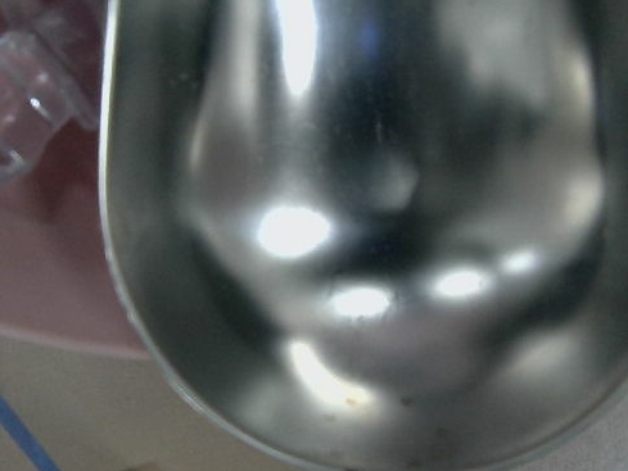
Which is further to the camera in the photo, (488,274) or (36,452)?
(36,452)

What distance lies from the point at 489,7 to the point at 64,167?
9.8cm

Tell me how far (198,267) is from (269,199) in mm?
19

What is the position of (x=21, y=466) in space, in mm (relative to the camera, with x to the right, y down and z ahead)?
(-135, 107, 277)

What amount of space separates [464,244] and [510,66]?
1.31 inches

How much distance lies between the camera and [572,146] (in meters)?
0.107

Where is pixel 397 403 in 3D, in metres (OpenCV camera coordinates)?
(0.015, 0.030, 0.107)

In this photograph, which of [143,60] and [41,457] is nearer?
[143,60]

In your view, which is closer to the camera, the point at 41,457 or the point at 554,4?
the point at 554,4

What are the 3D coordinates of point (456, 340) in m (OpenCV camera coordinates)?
(0.026, 0.019, 0.108)

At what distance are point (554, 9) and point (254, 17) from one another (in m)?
0.054

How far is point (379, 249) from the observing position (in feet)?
0.358

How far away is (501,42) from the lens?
0.106 m

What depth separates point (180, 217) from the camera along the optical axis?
0.112m

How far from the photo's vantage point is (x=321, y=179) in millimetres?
109

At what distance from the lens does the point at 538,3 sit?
10.5cm

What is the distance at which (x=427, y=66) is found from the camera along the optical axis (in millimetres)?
107

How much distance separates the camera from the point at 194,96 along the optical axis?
0.112 meters

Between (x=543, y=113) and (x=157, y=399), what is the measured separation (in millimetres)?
200

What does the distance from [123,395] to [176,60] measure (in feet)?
0.591

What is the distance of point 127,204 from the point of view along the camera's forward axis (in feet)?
0.355
